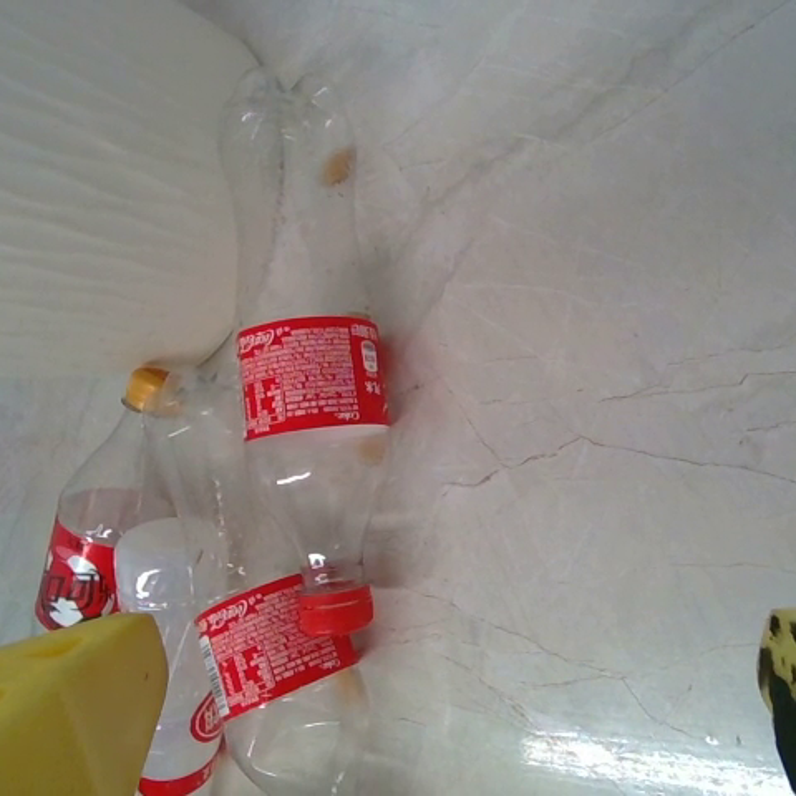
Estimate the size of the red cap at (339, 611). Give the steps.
Actual size ~ 2.9 cm
Edge pixels: (301, 616), (372, 608)
Apparent size = sqrt((372 - 301)**2 + (616 - 608)**2) = 71 px
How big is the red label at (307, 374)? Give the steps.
Actual size ~ 5.6 cm
Edge pixels: (243, 382), (378, 367)
Apparent size = sqrt((378 - 243)**2 + (382 - 367)**2) = 136 px
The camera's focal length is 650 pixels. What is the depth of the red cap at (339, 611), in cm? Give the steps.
Distance from the camera = focal length * actual size / apparent size = 650 * 2.9 / 71 = 26.5 cm
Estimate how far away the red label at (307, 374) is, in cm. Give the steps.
Distance from the camera = focal length * actual size / apparent size = 650 * 5.6 / 136 = 26.8 cm
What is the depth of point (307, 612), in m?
0.267
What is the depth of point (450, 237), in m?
0.283
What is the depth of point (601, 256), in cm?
24.0
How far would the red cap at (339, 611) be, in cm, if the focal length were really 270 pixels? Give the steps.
Distance from the camera = focal length * actual size / apparent size = 270 * 2.9 / 71 = 11.0 cm
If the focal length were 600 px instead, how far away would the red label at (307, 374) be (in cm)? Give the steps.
Distance from the camera = focal length * actual size / apparent size = 600 * 5.6 / 136 = 24.7 cm
